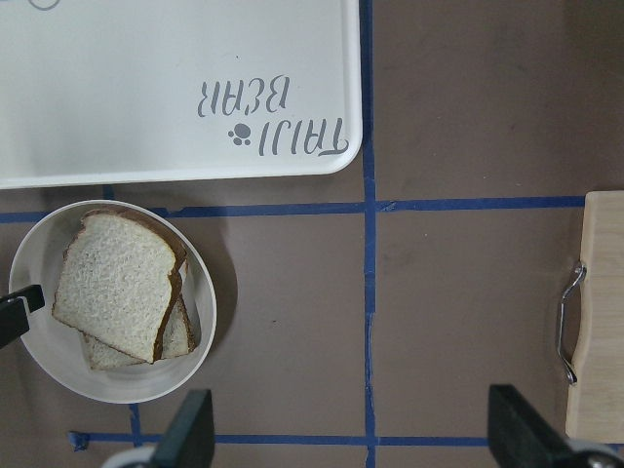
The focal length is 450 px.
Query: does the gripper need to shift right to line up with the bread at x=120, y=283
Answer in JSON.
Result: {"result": false}
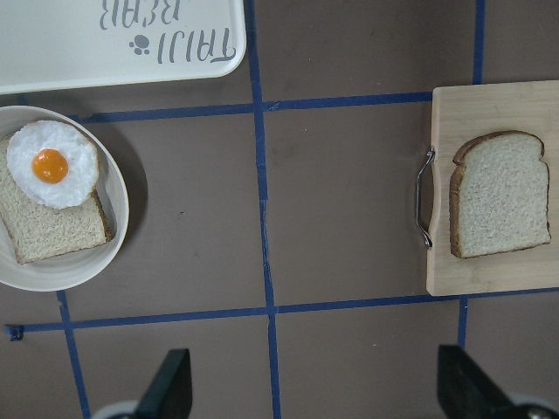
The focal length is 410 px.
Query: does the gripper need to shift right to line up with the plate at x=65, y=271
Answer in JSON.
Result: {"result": false}
